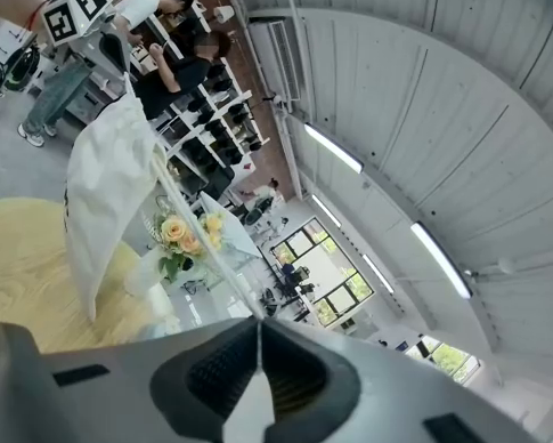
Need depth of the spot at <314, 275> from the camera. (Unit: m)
5.23m
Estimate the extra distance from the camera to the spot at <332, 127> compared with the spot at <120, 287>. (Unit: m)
2.42m
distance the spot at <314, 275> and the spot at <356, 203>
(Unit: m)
2.64m
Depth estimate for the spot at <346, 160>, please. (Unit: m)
2.40m
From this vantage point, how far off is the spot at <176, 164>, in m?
2.57m
